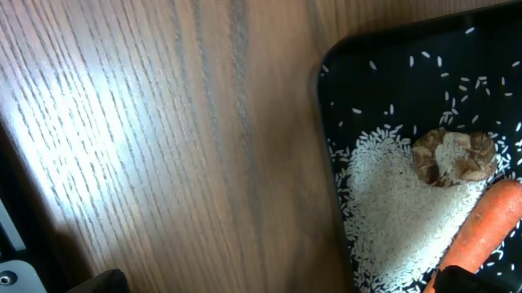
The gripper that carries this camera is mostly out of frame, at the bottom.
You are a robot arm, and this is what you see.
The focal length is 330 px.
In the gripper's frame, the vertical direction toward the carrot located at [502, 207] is down.
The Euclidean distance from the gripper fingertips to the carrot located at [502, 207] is 21.8 centimeters.
